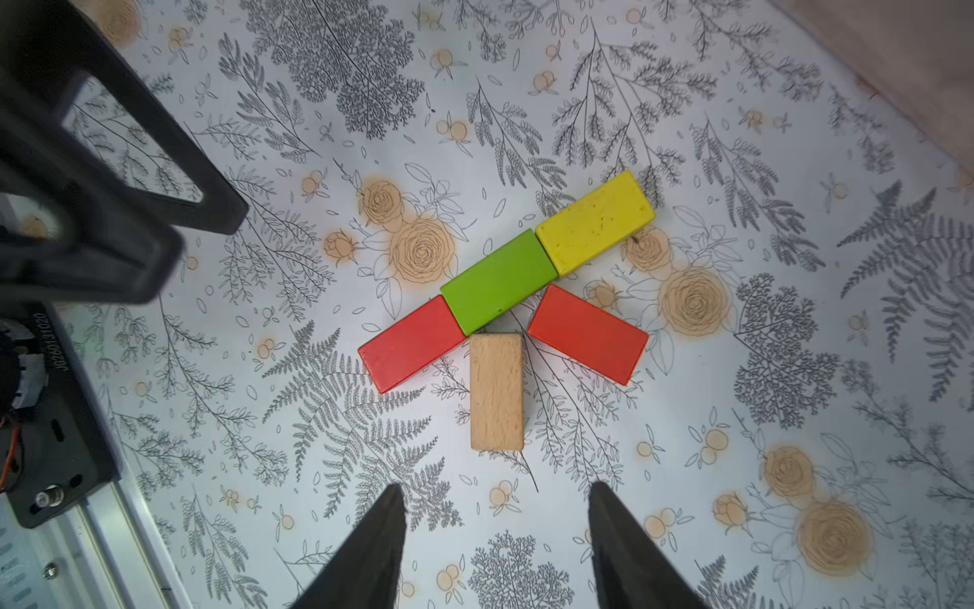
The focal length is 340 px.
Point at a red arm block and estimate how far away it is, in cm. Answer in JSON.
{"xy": [590, 335], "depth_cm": 18.4}
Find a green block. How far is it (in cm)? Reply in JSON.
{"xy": [515, 271], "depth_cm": 18.9}
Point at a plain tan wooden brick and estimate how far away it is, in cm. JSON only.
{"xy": [495, 349], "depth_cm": 18.8}
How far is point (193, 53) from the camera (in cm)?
24.5
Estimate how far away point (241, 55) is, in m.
0.242
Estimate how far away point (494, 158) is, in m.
0.222
